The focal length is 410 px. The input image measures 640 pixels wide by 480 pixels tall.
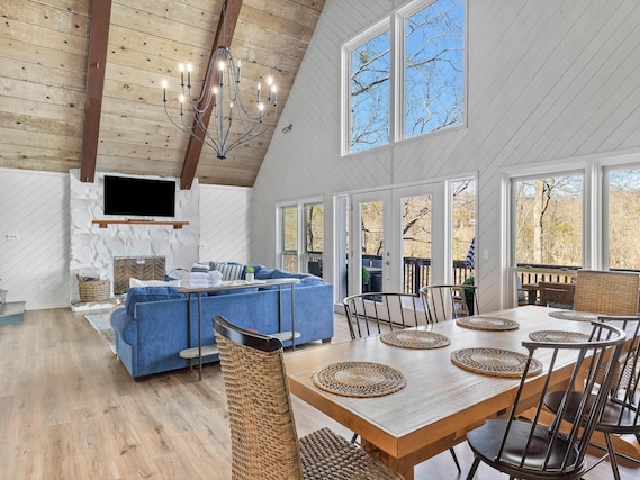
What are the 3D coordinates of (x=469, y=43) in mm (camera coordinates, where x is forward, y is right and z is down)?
(4560, 1691, -2222)

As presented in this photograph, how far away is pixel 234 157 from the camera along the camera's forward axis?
8.11 metres

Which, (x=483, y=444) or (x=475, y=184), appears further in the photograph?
(x=475, y=184)

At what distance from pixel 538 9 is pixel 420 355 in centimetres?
384

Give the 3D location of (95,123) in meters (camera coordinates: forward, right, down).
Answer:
(6.17, -3.38, -1.76)

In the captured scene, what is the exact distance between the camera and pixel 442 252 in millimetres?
4965

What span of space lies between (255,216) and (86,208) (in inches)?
126

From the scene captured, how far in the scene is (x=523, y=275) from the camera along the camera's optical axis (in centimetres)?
429

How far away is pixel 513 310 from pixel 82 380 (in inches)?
141

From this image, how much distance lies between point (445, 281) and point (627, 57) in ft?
9.03

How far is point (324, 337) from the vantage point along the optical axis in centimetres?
470

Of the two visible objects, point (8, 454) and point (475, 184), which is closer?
point (8, 454)

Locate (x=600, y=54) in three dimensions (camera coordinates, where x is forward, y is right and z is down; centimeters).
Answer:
(346, 241, -160)

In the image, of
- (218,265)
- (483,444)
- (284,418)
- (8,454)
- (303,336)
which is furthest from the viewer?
(218,265)

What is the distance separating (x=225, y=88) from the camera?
6975mm

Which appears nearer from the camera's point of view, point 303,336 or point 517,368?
point 517,368

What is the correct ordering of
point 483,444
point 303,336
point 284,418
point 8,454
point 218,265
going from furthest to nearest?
1. point 218,265
2. point 303,336
3. point 8,454
4. point 483,444
5. point 284,418

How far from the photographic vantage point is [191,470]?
2204 millimetres

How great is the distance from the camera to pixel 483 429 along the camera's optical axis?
165 cm

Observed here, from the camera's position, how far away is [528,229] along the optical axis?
4.20m

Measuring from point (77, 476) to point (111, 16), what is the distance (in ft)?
18.4

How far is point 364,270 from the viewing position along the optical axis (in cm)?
611

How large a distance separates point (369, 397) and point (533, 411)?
1.93m
